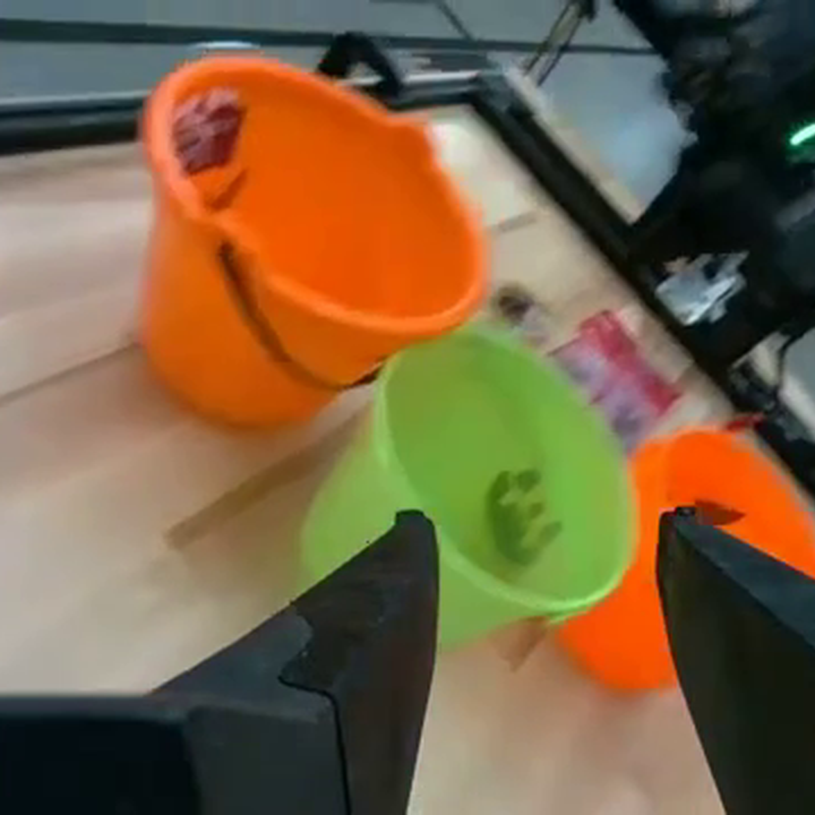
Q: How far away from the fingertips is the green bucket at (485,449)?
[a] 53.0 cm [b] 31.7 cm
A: b
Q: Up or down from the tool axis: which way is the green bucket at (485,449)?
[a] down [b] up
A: a
